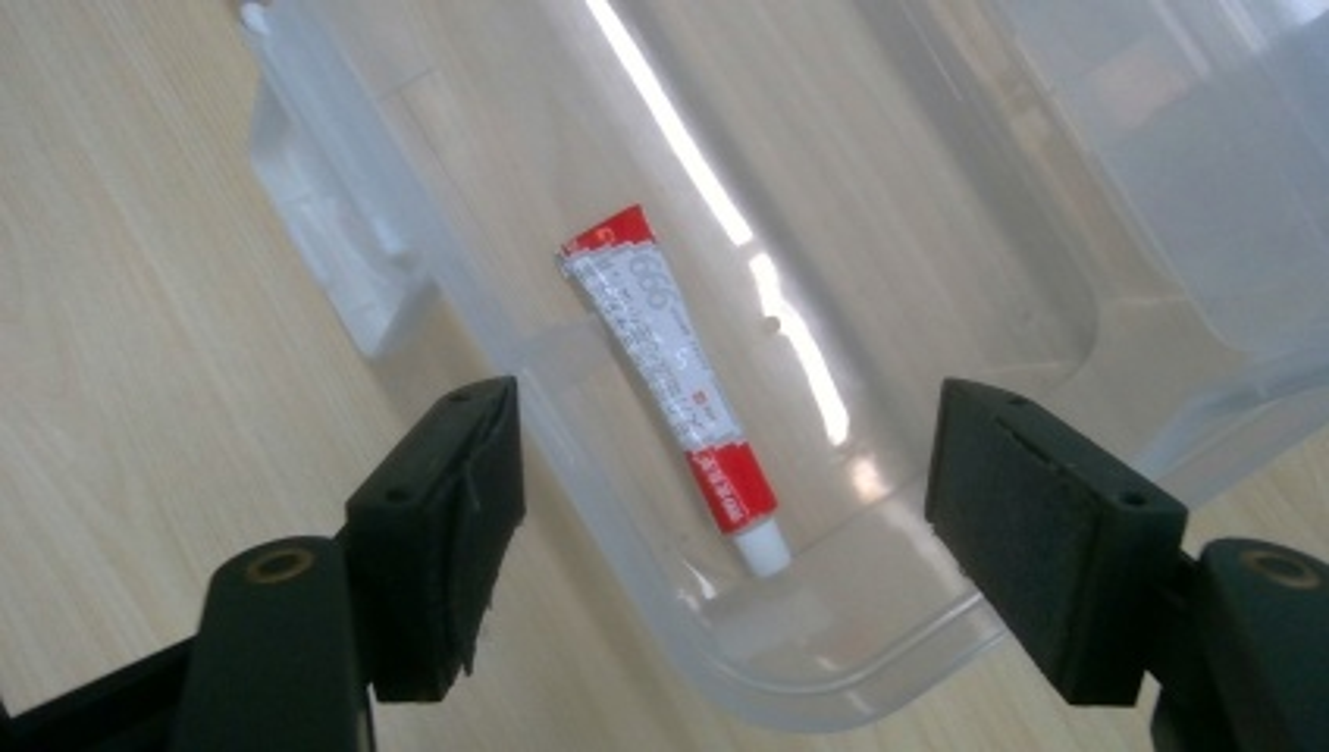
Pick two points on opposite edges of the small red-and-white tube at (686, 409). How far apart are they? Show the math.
True size ≈ 12.4 cm
Endpoints: (596, 228), (768, 572)
Apparent size = √((768 − 596)² + (572 − 228)²) = 385 px
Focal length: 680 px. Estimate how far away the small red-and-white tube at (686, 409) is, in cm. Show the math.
Distance from the camera = focal length × true size / apparent size = 680 × 12.4 / 385 = 21.9 cm
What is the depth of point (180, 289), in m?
0.233
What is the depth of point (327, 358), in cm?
23.3
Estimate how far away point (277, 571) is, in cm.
6.4
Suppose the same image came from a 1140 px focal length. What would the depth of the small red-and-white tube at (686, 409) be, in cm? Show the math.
Distance from the camera = focal length × true size / apparent size = 1140 × 12.4 / 385 = 36.7 cm
